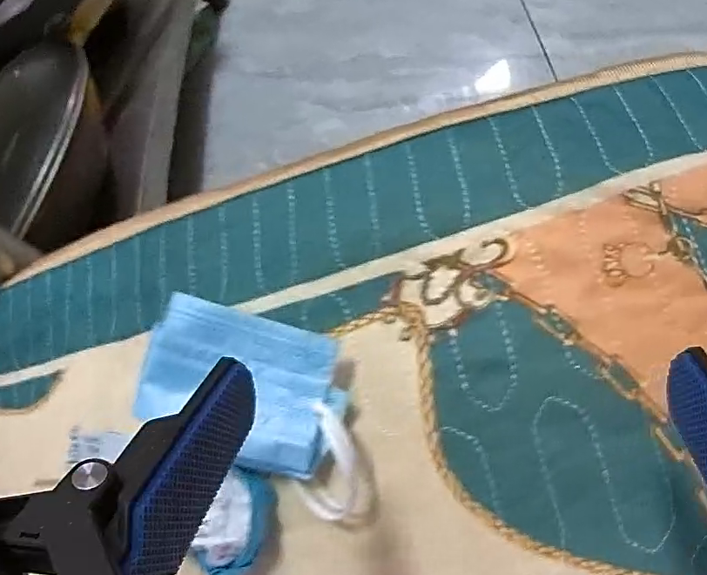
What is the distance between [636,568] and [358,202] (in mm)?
177

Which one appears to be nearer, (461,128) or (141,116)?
(461,128)

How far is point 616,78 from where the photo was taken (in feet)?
0.650

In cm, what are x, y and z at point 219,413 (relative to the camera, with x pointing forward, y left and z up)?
(10.3, 2.7, -2.5)

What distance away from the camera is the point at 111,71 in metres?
0.577

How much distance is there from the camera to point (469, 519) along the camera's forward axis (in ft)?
0.562

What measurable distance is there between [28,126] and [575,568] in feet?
1.582

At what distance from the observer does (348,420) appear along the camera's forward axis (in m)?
0.200

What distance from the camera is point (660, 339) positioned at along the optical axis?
160 mm

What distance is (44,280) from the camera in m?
0.287

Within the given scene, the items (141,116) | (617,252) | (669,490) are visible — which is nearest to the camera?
(669,490)

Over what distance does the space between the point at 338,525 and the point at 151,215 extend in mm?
182

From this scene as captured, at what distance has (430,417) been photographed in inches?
7.41

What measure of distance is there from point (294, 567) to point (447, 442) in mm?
80

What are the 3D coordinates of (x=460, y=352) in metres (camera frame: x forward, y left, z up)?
(0.191, -0.038, -0.024)

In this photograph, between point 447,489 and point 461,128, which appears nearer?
point 447,489

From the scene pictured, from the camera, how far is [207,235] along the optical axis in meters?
0.252

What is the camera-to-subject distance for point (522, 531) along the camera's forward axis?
16.3cm

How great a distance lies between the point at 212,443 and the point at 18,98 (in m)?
0.486

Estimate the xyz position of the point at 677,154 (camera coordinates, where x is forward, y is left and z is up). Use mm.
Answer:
(172, -122, 49)

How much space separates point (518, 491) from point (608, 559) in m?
0.040

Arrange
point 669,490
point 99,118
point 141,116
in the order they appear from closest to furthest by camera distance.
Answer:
point 669,490, point 99,118, point 141,116

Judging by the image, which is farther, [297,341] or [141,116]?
[141,116]
